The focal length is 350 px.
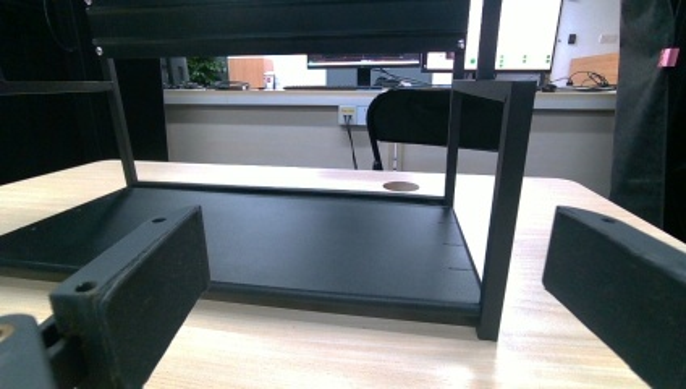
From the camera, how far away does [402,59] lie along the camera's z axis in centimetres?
182.0

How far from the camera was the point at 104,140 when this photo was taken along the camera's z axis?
4.705ft

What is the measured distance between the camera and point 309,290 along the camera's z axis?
0.738 ft

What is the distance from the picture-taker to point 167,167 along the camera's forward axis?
60.6 cm

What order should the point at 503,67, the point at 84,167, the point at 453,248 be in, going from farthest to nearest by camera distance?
the point at 503,67 > the point at 84,167 > the point at 453,248

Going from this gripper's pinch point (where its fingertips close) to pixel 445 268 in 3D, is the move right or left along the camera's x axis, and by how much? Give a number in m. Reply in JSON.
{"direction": "right", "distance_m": 0.067}

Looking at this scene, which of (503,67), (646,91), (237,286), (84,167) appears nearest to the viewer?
(237,286)

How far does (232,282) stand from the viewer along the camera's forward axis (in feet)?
0.77

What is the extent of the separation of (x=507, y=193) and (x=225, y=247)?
0.22 meters

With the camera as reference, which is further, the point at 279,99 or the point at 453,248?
the point at 279,99

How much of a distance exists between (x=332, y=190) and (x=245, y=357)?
258 millimetres

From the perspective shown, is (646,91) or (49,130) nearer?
(646,91)

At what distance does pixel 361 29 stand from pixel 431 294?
0.24 m

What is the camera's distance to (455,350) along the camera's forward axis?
0.620 ft

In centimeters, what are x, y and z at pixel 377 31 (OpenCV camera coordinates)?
(3.4, -15.2, 32.6)

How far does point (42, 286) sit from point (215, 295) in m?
0.14

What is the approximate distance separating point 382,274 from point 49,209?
1.289 ft

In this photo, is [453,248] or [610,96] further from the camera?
[610,96]

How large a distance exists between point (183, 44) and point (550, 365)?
15.86 inches

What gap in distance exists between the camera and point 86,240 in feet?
1.01

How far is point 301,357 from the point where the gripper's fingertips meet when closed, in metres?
0.11

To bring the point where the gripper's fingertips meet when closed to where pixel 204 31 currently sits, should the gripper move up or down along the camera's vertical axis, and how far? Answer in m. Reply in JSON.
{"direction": "up", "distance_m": 0.172}

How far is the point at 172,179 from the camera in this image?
1.754 ft

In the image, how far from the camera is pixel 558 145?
145.5 centimetres

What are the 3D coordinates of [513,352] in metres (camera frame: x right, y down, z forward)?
(0.092, 0.084, 0.188)

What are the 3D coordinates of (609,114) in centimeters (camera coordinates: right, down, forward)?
(106.6, -32.3, 139.0)

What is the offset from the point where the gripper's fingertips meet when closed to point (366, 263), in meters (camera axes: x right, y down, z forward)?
(0.010, 0.043, 0.152)
